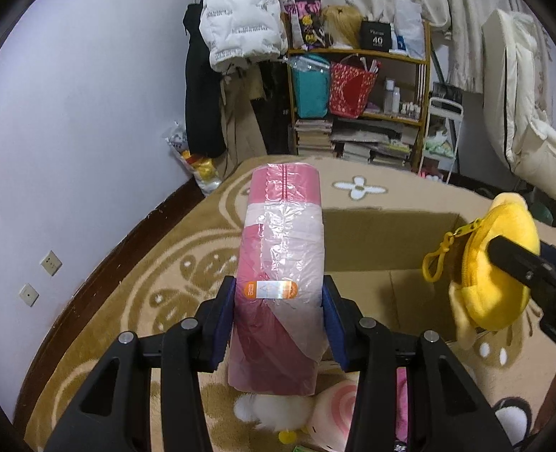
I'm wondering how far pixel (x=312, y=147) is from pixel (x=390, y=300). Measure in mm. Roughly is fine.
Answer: 1008
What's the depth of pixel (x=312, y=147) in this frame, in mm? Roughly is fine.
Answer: 1115
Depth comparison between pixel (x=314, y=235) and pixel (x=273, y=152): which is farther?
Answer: pixel (x=273, y=152)
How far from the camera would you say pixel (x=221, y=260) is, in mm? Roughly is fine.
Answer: 343
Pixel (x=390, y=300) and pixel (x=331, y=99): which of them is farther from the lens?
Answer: pixel (x=331, y=99)
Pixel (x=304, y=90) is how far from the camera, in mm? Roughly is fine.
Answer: 890
